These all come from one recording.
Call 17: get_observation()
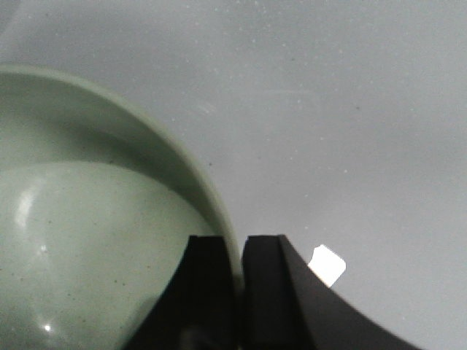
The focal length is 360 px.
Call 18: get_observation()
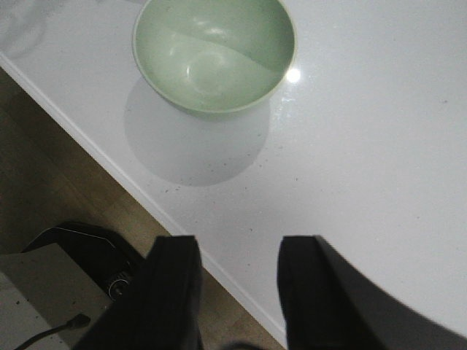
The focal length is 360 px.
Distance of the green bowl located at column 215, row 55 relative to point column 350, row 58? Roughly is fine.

Approximately 0.14 m.

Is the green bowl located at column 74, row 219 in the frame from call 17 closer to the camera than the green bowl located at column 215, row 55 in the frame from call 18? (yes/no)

Yes.

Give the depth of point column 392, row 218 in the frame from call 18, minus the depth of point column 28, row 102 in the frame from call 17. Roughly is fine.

0.19 m.

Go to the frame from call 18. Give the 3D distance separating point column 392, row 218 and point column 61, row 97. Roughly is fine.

Approximately 0.32 m.

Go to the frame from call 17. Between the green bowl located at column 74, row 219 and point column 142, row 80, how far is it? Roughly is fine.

Approximately 0.07 m.

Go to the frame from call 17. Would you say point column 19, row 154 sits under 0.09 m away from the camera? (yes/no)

No.

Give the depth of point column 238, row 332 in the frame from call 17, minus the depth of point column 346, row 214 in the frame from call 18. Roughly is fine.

-0.24 m.

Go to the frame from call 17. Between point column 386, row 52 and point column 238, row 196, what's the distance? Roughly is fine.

Approximately 0.08 m.

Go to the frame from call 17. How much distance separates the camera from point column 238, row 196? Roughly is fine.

Approximately 0.16 m.

